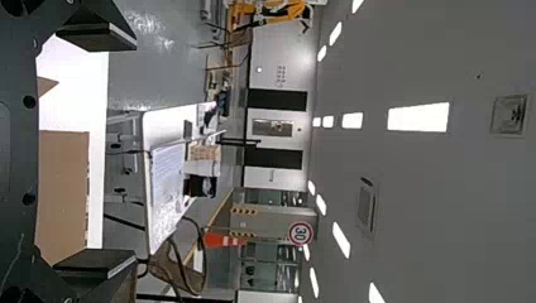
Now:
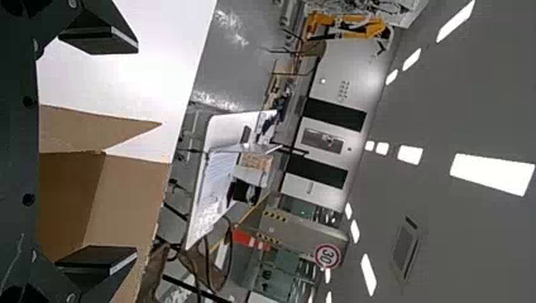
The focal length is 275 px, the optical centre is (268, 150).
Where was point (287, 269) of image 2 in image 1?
[268, 258]
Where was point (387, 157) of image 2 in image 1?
[334, 128]
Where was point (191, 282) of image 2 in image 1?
[172, 293]
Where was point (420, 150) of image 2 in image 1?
[360, 115]
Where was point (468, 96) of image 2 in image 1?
[388, 56]
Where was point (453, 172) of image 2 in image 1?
[389, 126]
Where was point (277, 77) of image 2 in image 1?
[212, 73]
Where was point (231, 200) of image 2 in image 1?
[189, 197]
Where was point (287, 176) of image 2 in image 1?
[247, 169]
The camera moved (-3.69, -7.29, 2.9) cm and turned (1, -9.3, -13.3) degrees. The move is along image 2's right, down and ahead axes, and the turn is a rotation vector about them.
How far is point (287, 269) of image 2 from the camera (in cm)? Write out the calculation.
In image 1: (268, 258)
Lens distortion: small
Without the rotation = (268, 258) rotated by (-1, 9.3, 13.3) degrees = (287, 266)
Shift in y = 266 - 269 = -3 px, too small to triangulate
Estimated depth: about 1045.8 cm
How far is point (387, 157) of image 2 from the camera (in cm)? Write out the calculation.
In image 1: (334, 128)
Lens distortion: small
Without the rotation = (334, 128) rotated by (-1, 9.3, 13.3) degrees = (386, 154)
Shift in y = 154 - 157 = -3 px, too small to triangulate
Estimated depth: about 658.3 cm
